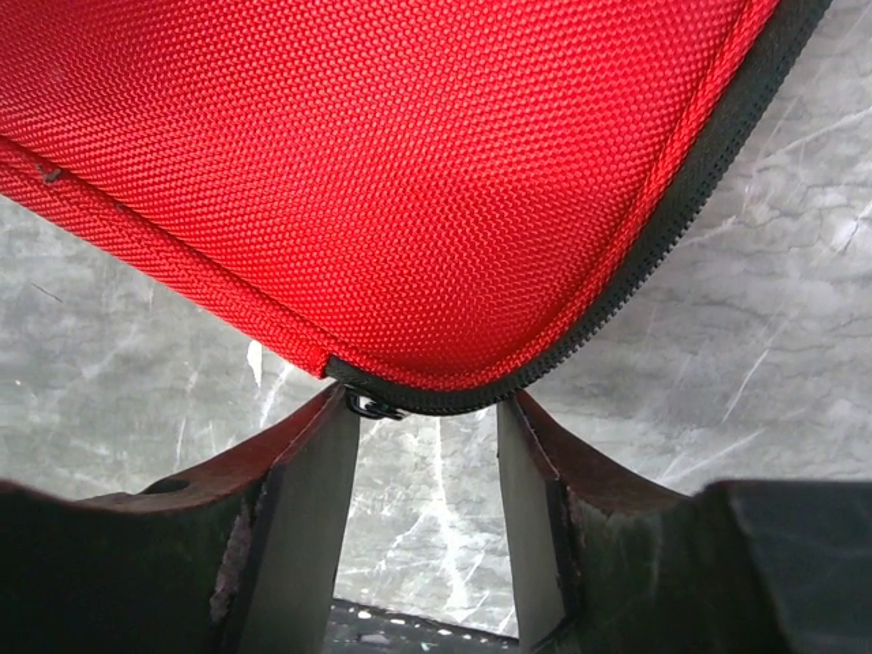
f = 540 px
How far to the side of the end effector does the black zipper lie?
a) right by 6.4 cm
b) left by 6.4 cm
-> a
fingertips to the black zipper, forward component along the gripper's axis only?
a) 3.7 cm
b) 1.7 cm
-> b
